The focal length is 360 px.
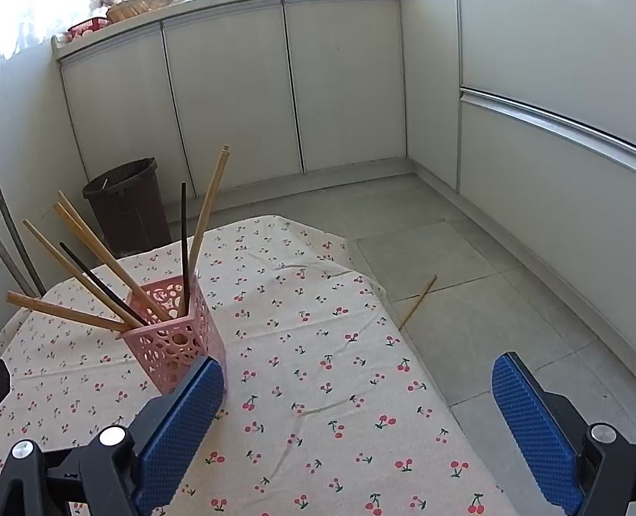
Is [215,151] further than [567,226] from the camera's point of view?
Yes

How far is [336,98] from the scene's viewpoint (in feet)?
3.904

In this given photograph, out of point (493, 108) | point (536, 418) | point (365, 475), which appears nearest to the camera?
point (536, 418)

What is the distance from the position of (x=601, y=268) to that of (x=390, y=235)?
620mm

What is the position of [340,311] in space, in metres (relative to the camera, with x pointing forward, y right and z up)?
(0.417, 0.026, -0.062)

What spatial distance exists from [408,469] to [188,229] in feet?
3.919

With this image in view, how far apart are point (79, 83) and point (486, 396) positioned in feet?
4.838

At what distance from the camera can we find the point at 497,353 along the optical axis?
0.629 metres

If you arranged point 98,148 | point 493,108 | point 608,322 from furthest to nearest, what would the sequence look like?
1. point 98,148
2. point 493,108
3. point 608,322

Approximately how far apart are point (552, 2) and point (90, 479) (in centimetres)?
79.3

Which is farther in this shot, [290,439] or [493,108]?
[493,108]

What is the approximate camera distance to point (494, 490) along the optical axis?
0.210 m

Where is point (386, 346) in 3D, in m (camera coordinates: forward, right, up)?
(0.360, 0.070, -0.091)

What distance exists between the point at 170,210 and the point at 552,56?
50.53 inches

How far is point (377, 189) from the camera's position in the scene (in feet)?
4.379

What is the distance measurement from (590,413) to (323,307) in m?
0.513

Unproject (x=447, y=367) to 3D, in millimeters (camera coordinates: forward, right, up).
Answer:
(628, 238, -207)

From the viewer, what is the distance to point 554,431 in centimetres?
6.3

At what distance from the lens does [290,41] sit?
105.5 cm

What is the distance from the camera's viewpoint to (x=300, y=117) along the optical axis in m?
1.207

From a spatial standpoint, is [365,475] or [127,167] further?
[127,167]

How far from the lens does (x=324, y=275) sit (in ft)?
1.573

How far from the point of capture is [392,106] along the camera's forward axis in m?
1.238
